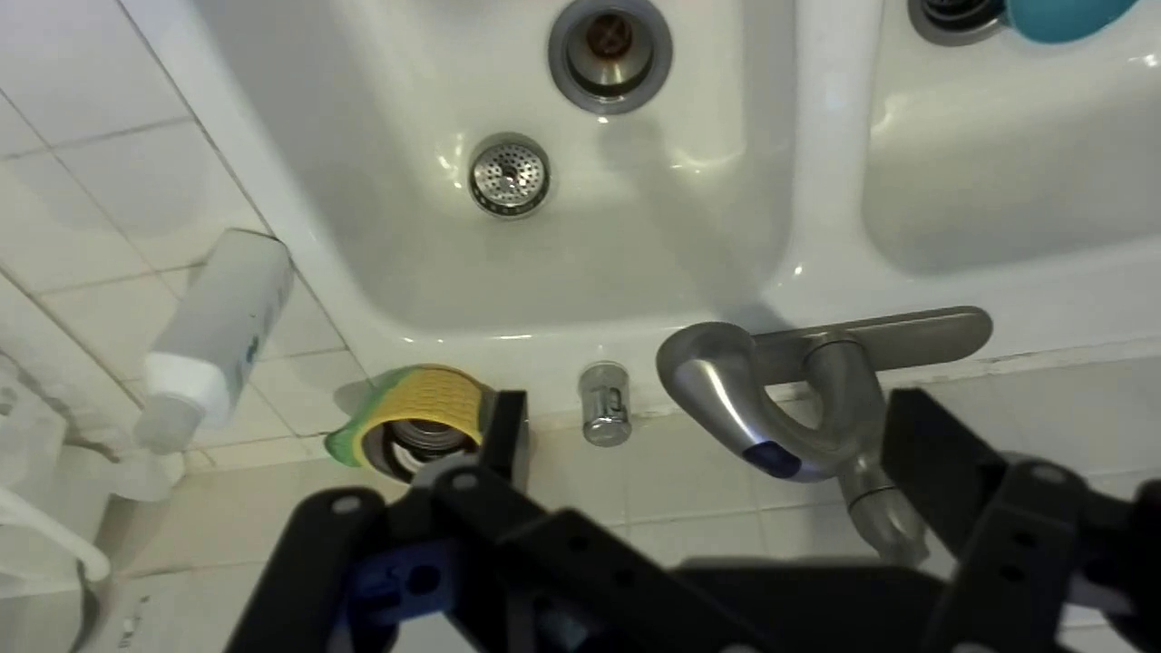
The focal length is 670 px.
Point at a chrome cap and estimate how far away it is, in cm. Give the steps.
Pixel: (604, 403)
Opposite edges: (602, 361), (607, 447)
Size in the image = √((607 − 602)² + (447 − 361)²) = 86 px
Physical size ≈ 7.5 cm
Depth = focal length × physical size / size in the image = 670 × 7.5 / 86 = 58.4 cm
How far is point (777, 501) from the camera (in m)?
0.550
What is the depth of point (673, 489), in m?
0.577
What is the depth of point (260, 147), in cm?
44.4
